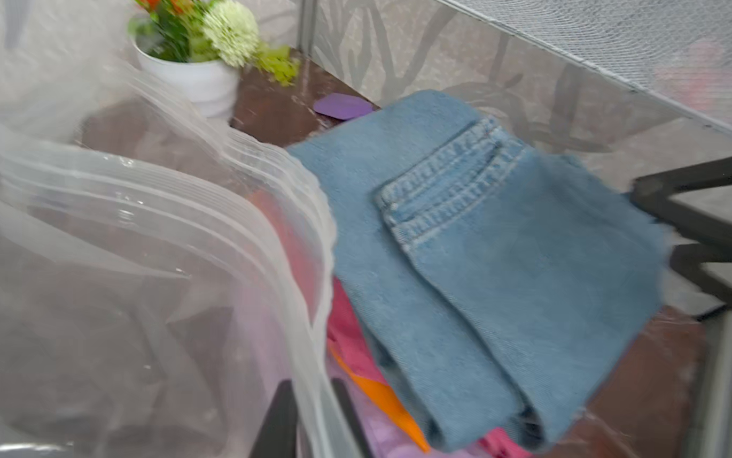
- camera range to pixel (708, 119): 33.3 cm
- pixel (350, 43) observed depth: 65.1 cm
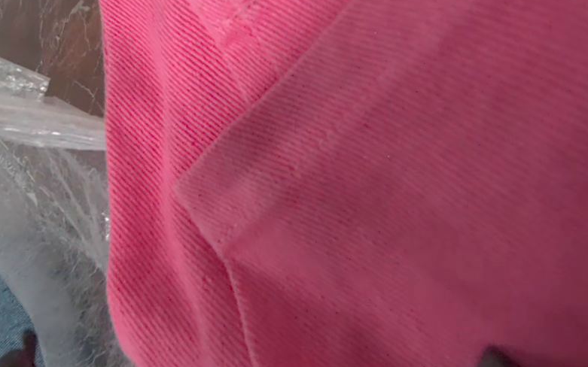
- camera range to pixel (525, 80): 8.3 cm
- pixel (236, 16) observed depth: 12.0 cm
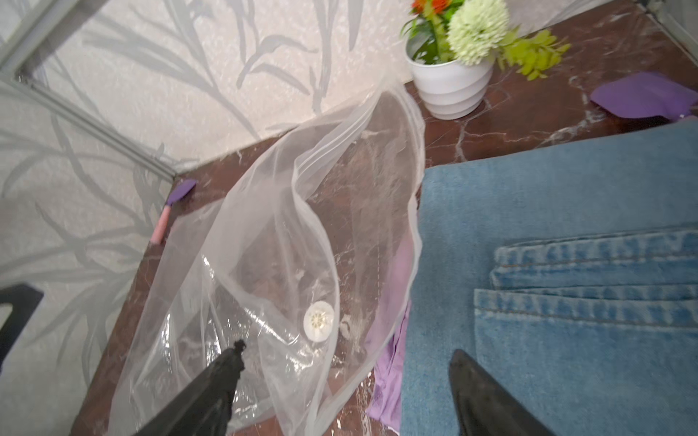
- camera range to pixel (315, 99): 59.3 cm
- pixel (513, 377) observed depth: 16.6 cm
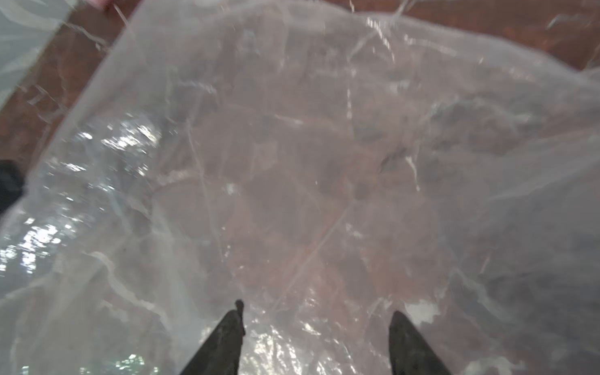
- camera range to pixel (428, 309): 18.1 cm
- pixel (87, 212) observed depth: 28.5 cm
